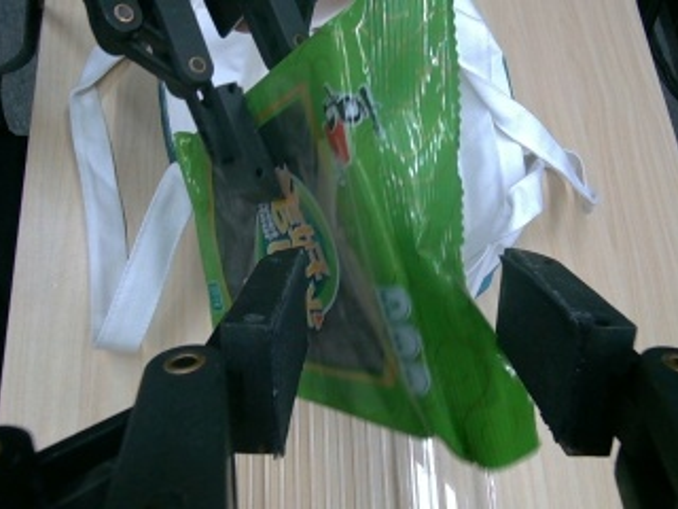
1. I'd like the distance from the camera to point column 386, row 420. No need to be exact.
13 centimetres
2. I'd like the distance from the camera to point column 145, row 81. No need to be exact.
37 centimetres
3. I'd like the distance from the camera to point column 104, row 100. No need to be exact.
36 centimetres
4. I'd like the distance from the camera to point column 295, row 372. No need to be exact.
8 centimetres
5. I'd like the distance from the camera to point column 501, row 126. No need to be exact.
32 centimetres
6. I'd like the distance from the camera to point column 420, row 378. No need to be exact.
11 centimetres
